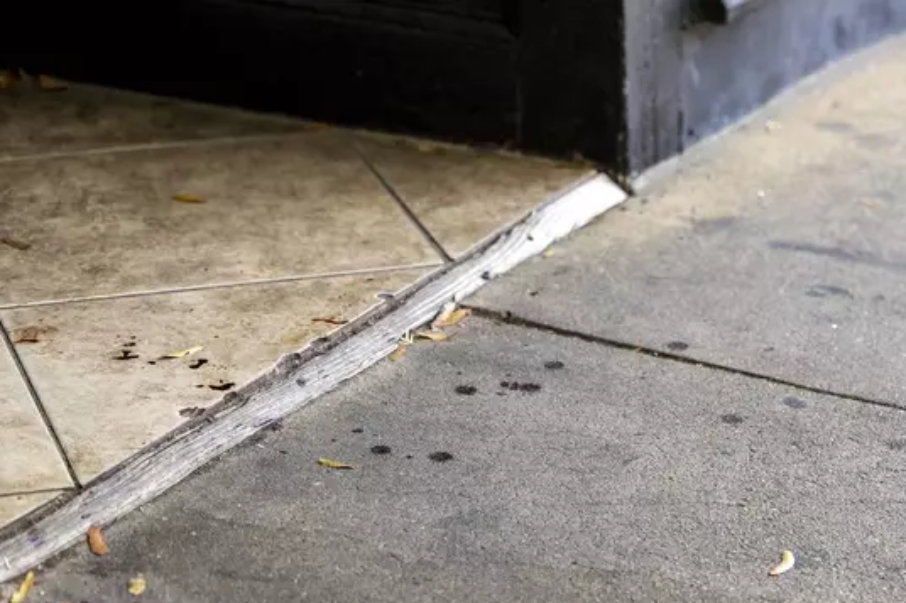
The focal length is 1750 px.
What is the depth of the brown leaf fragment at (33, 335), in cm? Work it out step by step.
Opposite edges: (16, 332), (57, 331)
Real size: about 9.5 cm
Size in pixels = sqrt((57 - 16)^2 + (332 - 331)^2) = 41 px
Depth = focal length * real size / size in pixels = 1750 * 9.5 / 41 = 405.5 cm
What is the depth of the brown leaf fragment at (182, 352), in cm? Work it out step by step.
Opposite edges: (162, 358), (203, 347)
Real size: about 9.7 cm
Size in pixels = sqrt((203 - 162)^2 + (358 - 347)^2) = 42 px
Depth = focal length * real size / size in pixels = 1750 * 9.7 / 42 = 404.2 cm
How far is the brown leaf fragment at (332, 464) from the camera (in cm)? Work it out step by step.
Opposite edges: (316, 460), (353, 469)
Real size: about 7.8 cm
Size in pixels = sqrt((353 - 316)^2 + (469 - 460)^2) = 38 px
Depth = focal length * real size / size in pixels = 1750 * 7.8 / 38 = 359.2 cm
